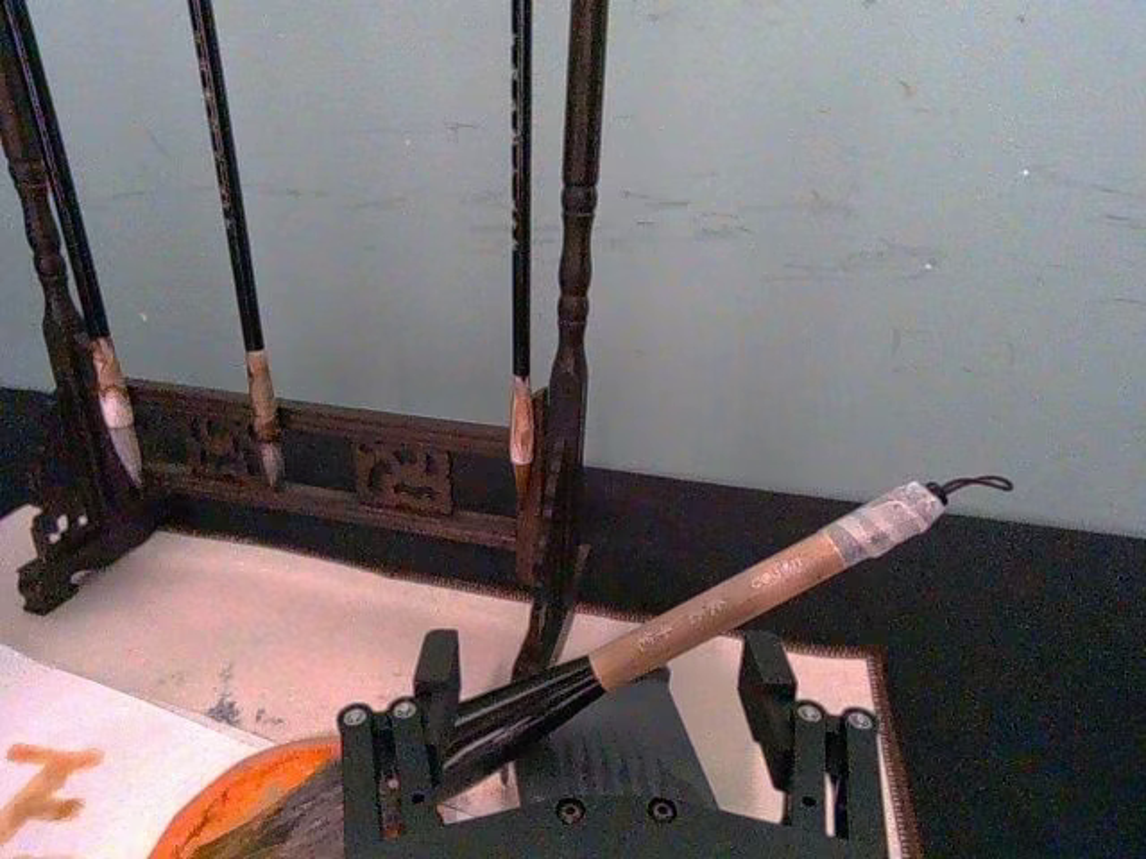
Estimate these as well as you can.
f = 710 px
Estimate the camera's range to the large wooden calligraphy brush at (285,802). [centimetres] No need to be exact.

23

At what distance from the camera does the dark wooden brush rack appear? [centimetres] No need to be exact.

32

